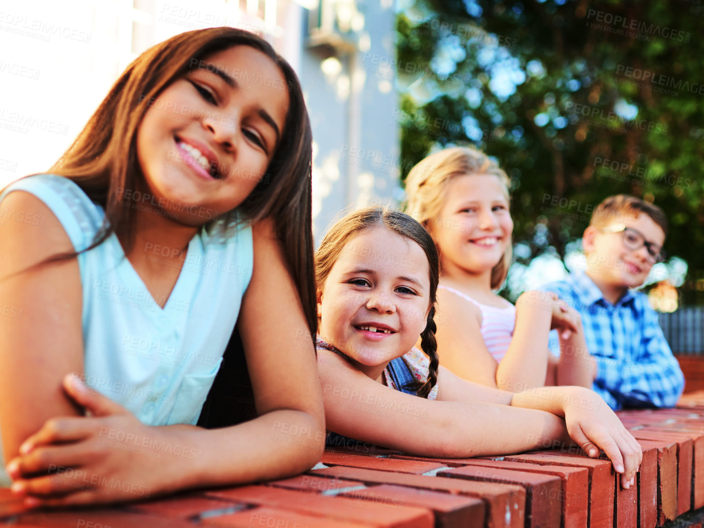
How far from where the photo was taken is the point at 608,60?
1172 cm

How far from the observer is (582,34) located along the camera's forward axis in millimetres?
13166

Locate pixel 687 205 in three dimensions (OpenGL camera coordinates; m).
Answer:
(5.96, 1.04, -11.10)

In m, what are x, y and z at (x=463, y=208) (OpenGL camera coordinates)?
(0.53, 0.26, -2.98)

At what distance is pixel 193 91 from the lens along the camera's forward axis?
4.48 ft

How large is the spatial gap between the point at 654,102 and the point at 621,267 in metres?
9.35

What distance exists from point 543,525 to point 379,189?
6.47 m

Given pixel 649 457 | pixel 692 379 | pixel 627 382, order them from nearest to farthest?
pixel 649 457 → pixel 627 382 → pixel 692 379

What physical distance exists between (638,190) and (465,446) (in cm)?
1141

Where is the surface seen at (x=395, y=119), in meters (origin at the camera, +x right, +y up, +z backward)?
(0.53, 1.76, -7.67)

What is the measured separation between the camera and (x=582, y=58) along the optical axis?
12.6 m

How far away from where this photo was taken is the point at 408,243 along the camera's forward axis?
6.49 feet

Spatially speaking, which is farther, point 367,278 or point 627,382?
point 627,382

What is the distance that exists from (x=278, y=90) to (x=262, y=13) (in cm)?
496

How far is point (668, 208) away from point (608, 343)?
30.7 feet

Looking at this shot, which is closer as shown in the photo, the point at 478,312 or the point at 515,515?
the point at 515,515

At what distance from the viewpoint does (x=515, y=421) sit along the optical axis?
5.63ft

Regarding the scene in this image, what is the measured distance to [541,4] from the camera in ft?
43.5

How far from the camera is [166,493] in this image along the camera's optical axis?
1.09m

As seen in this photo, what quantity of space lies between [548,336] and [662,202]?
401 inches

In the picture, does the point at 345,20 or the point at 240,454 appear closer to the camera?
the point at 240,454

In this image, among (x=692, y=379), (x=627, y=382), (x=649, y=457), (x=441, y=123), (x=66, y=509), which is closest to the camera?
(x=66, y=509)

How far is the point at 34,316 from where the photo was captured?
1.11m
